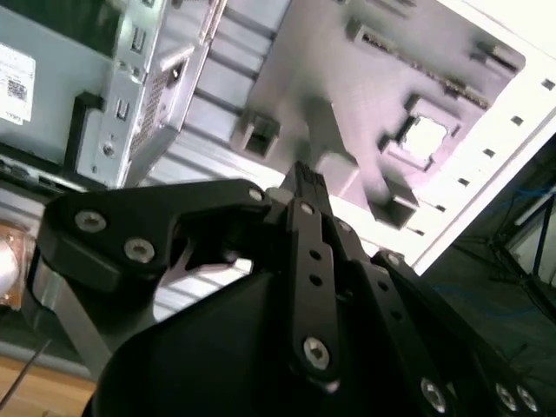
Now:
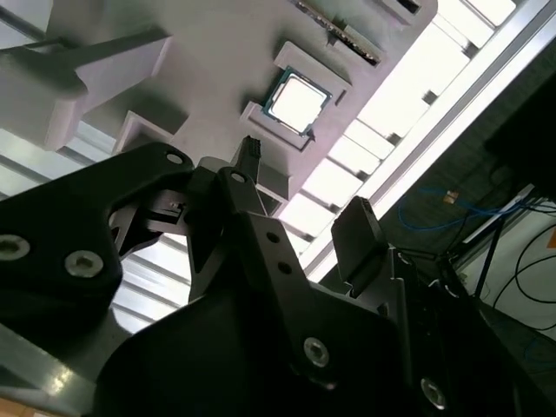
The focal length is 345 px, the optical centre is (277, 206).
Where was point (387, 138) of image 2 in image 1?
[484, 152]
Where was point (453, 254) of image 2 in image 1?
[505, 236]
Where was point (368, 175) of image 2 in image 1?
[468, 182]
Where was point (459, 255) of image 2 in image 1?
[509, 237]
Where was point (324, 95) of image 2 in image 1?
[445, 131]
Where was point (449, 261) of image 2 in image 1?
[501, 243]
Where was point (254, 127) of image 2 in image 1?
[391, 158]
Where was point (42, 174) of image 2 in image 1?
hidden
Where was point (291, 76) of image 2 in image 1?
[421, 120]
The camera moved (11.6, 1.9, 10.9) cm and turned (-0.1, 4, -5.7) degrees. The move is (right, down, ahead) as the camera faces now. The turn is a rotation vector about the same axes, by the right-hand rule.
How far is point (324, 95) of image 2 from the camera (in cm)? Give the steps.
Same point in image 1: (445, 131)
Lens distortion: small
With the camera's turn undone = (445, 131) rotated by (0.1, -4, 5.7) degrees = (423, 148)
Parallax in x = 423 - 324 = 99 px
Pixels from centre = 423 - 277 = 146 px
Depth = (focal length * move right - pixels from centre * move ahead) / parallax = (345 * 11.6 - 146 * 10.9) / 99 = (4002 - 1591.4) / 99 = 2410.6 / 99 = 24.3 cm
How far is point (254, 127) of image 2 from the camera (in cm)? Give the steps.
Same point in image 1: (391, 158)
Lens distortion: small
With the camera's turn undone = (391, 158) rotated by (0.1, -4, 5.7) degrees = (369, 169)
Parallax in x = 369 - 254 = 115 px
Pixels from centre = 369 - 277 = 92 px
Depth = (focal length * move right - pixels from centre * move ahead) / parallax = (345 * 11.6 - 92 * 10.9) / 115 = (4002 - 1002.8) / 115 = 2999.2 / 115 = 26.1 cm
